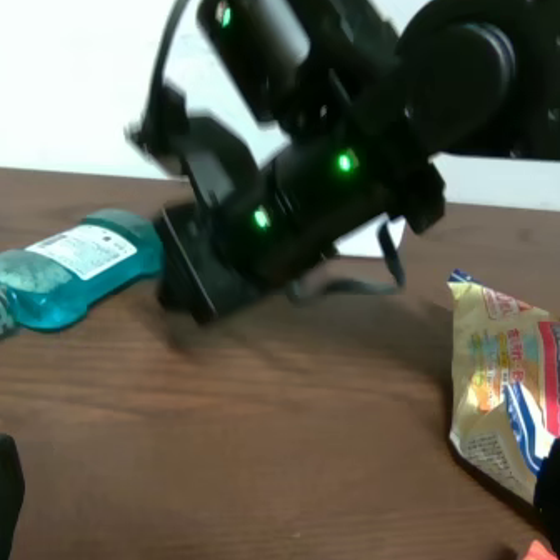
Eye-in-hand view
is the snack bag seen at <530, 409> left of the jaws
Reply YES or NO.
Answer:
NO.
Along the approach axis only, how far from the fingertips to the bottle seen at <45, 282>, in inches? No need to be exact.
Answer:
Approx. 10 in.
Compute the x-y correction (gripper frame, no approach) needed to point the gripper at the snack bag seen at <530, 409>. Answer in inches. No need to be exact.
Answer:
5 in to the right / 4 in down.
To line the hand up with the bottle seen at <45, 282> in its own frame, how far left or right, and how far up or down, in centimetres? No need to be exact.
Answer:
15 cm to the left / 9 cm down.
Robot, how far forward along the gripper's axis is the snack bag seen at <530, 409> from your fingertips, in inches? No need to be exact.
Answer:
Approx. 6 in.
